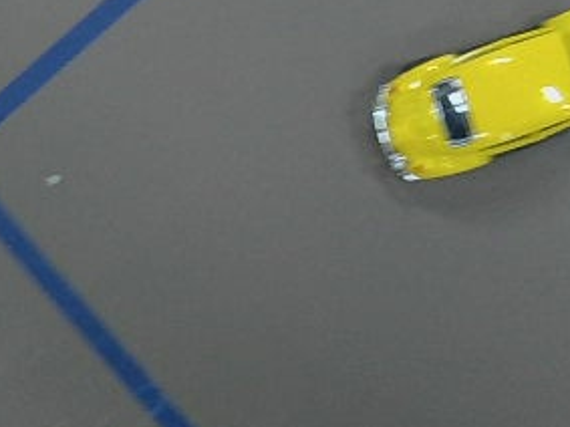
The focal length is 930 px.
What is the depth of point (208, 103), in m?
0.37
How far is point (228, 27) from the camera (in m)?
0.37
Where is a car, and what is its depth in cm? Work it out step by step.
Position in the image: (458, 109)
Endpoints: (496, 41), (531, 144)
Size in the image = √((531 − 496)² + (144 − 41)²) = 109 px
Real size ≈ 4.2 cm
Distance = focal length × real size / size in the image = 930 × 4.2 / 109 = 35.8 cm
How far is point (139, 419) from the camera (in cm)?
37.1
